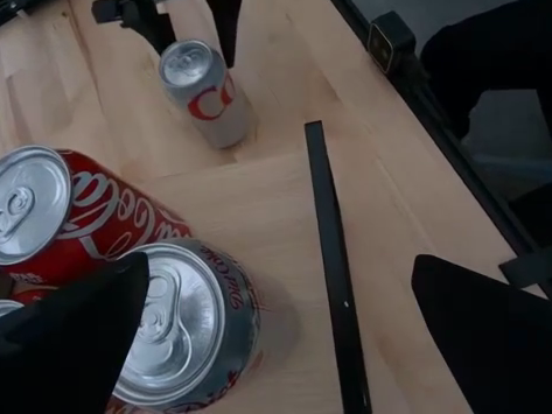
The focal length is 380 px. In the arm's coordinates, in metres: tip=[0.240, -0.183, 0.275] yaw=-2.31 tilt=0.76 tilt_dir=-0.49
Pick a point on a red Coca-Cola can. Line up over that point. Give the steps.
Red Coca-Cola can: pixel (58, 216)
Spot straight below the gripper: (319, 318)
Error right in the image ≈ -0.092 m
Error up in the image ≈ 0.031 m
Image right, in the arm's axes = (cos(yaw), sin(yaw)) = (cos(-2.31), sin(-2.31)) = (-0.674, -0.739)
Image up, in the arm's axes = (-sin(yaw), cos(yaw)) = (0.739, -0.674)
Move = error right * image right + error up * image up = -0.092 * (-0.674, -0.739) + 0.031 * (0.739, -0.674) = (0.085, 0.047) m
Target = tip + move = (0.240, -0.183) + (0.085, 0.047) = (0.325, -0.136) m
Distance to move = sqrt(0.085^2 + 0.047^2) = 0.097 m
Lined up already (within 0.02 m)? 0.097 >= 0.02, so no
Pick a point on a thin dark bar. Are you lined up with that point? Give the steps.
Thin dark bar: pixel (344, 322)
Spot straight below the gripper: (319, 318)
Error right in the image ≈ 0.015 m
Error up in the image ≈ -0.005 m
Image right, in the arm's axes = (cos(yaw), sin(yaw)) = (cos(-2.31), sin(-2.31)) = (-0.674, -0.739)
Image up, in the arm's axes = (-sin(yaw), cos(yaw)) = (0.739, -0.674)
Move = error right * image right + error up * image up = 0.015 * (-0.674, -0.739) + (-0.005) * (0.739, -0.674) = (-0.014, -0.008) m
Target = tip + move = (0.240, -0.183) + (-0.014, -0.008) = (0.226, -0.191) m
Distance to move = sqrt((-0.014)^2 + (-0.008)^2) = 0.016 m
Lined up (within 0.02 m)? 0.016 < 0.02, so yes
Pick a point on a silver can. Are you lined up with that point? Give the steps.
Silver can: pixel (202, 89)
Spot straight below the gripper: (319, 318)
Error right in the image ≈ -0.081 m
Error up in the image ≈ 0.182 m
Image right, in the arm's axes = (cos(yaw), sin(yaw)) = (cos(-2.31), sin(-2.31)) = (-0.674, -0.739)
Image up, in the arm's axes = (-sin(yaw), cos(yaw)) = (0.739, -0.674)
Move = error right * image right + error up * image up = -0.081 * (-0.674, -0.739) + 0.182 * (0.739, -0.674) = (0.189, -0.063) m
Target = tip + move = (0.240, -0.183) + (0.189, -0.063) = (0.429, -0.246) m
Distance to move = sqrt(0.189^2 + (-0.063)^2) = 0.199 m
Lined up (within 0.02 m)? 0.199 >= 0.02, so no
